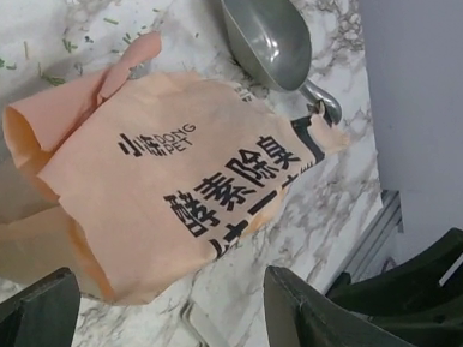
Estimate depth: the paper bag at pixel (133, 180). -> Approx. 18.6 cm.
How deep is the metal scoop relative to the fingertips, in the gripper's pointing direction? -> Approx. 36.7 cm.
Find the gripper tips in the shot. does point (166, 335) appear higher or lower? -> Lower.
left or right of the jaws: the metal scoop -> Right.
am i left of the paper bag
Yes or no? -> No.
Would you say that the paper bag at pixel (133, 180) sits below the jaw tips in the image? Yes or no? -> No.
